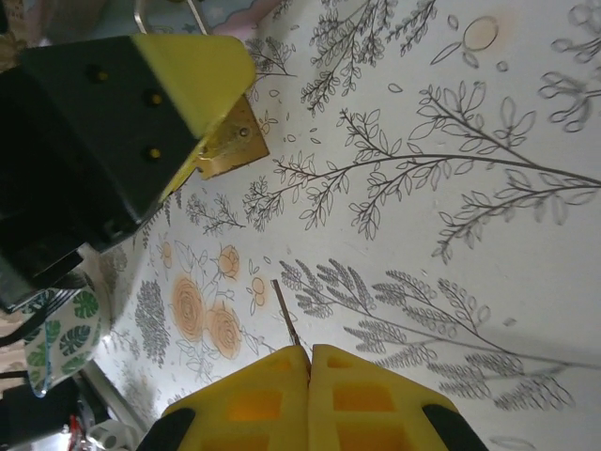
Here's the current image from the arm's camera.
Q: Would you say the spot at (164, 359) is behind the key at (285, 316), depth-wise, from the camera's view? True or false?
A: True
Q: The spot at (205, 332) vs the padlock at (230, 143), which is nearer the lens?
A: The padlock at (230, 143)
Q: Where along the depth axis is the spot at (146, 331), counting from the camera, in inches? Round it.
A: 11 in
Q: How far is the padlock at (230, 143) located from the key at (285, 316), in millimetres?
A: 75 mm
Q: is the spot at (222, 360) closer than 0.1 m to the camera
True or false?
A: False
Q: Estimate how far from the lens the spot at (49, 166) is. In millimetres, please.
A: 120 mm
